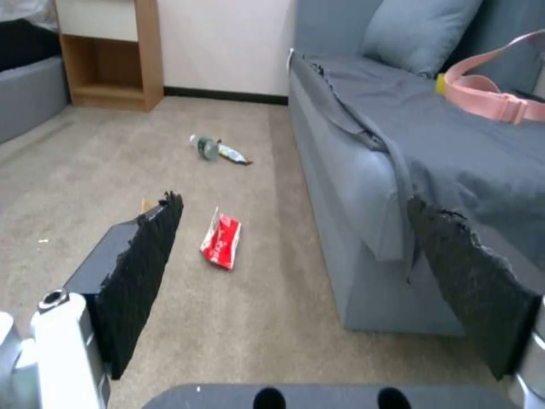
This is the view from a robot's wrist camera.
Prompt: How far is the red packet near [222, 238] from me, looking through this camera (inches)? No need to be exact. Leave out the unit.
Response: 30

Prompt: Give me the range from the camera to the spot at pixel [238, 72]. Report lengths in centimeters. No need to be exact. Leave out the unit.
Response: 181

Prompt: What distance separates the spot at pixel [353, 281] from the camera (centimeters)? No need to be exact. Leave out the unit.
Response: 55

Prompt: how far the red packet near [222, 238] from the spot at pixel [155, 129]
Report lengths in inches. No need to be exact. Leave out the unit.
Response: 33

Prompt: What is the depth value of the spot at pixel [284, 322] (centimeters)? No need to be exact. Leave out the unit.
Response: 60

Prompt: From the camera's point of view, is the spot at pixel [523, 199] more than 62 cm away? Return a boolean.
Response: False

